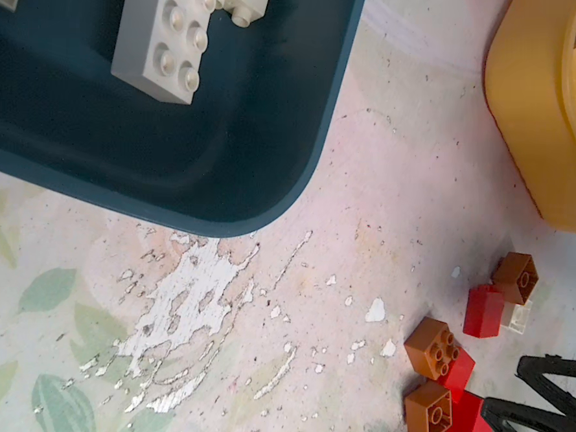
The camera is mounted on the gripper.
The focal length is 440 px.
Depth check: is the point at column 508, row 166 in front of the point at column 85, row 67 from the camera's point of view? -> no
What depth would a depth sensor at the camera report for the point at column 107, row 35 in millimeters? Leave out the unit. -> 187
Estimate the true distance between the point at column 256, row 31 and the point at column 107, row 35. I need it in millimeters. Leave out the unit. -> 77
Find the distance between the point at column 508, row 166 and the point at column 85, row 67. I need it in millimeters. Leave out the unit. -> 367
Can you tell how far the point at column 416, row 96 is from the camera in millimeters? Leave out the unit. -> 327
how far apart the point at column 453, row 233 and the point at column 416, row 96
I need it in millimeters. Leave out the unit. -> 113
What's the camera depth reading for the point at column 453, row 233 in millimeters? Leave out the unit. -> 374
